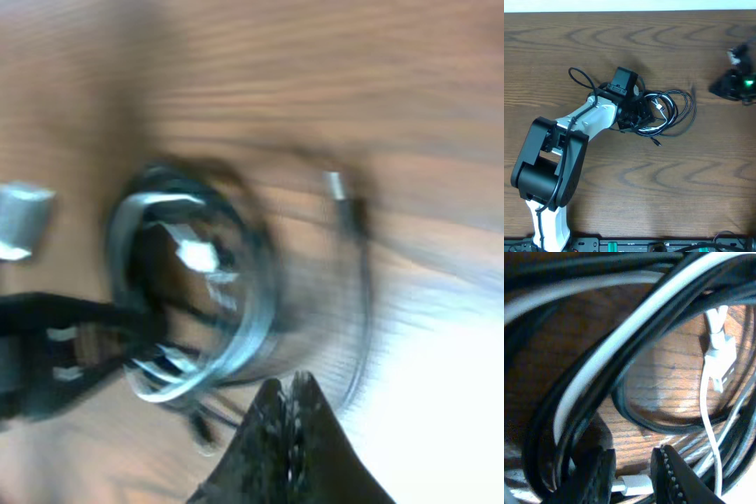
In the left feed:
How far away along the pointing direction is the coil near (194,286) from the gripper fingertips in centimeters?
17.3 centimetres
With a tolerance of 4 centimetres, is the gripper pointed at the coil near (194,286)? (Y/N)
N
